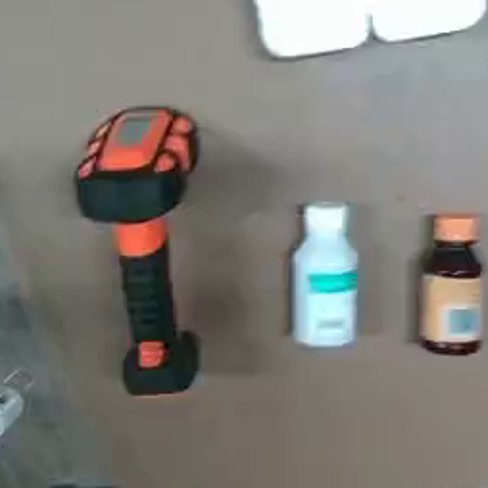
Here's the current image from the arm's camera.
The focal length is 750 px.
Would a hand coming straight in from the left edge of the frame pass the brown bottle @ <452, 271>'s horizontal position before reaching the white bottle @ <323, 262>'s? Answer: No
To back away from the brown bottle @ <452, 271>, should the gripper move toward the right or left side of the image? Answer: Left
